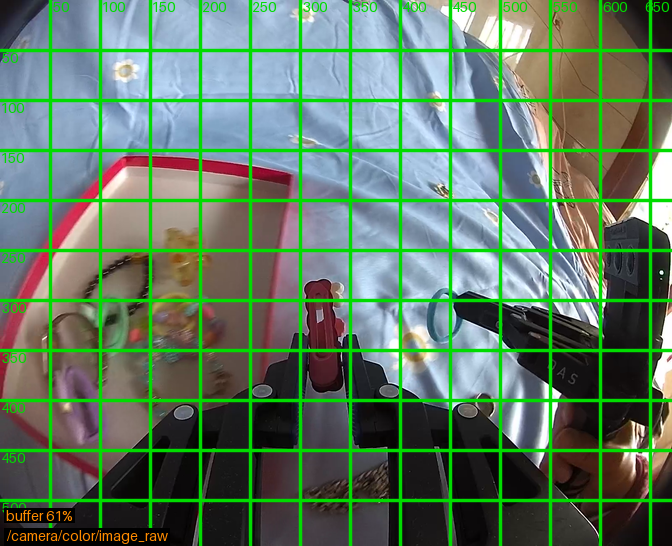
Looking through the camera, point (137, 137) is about 267 millimetres away.
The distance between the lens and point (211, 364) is 147 millimetres.
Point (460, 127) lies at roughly 455 millimetres from the camera.
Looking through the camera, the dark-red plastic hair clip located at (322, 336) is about 120 millimetres away.
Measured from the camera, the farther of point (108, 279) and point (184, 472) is point (108, 279).
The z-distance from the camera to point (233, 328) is 166 millimetres.
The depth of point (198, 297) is 172 millimetres.
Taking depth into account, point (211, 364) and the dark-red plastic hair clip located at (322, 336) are 80 millimetres apart.
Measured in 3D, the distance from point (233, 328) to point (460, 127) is 599 millimetres.
